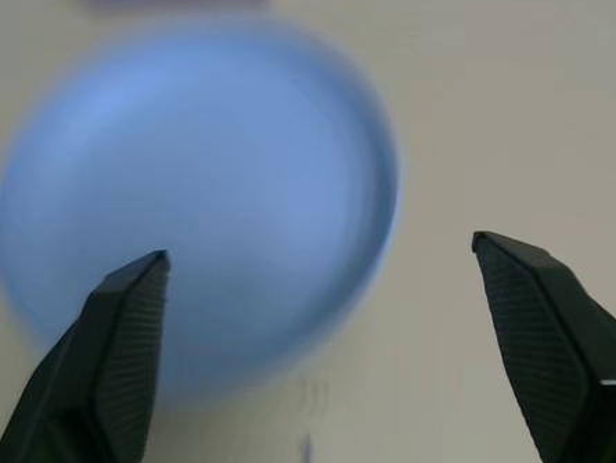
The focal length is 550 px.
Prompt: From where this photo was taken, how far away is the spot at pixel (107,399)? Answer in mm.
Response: 85

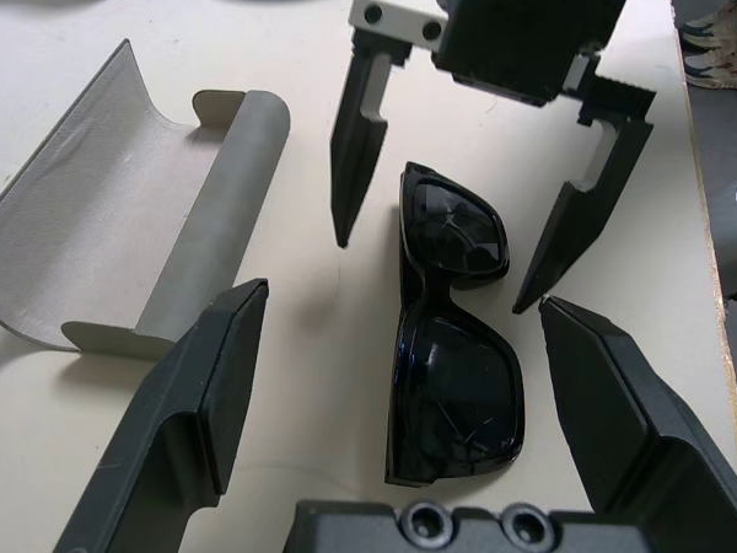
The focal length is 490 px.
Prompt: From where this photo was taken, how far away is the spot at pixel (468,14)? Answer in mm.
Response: 156

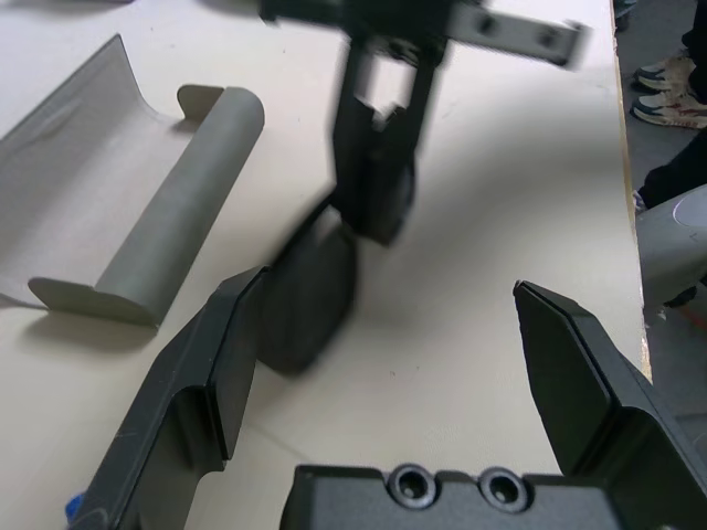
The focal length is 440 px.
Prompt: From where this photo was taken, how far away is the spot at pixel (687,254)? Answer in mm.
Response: 491

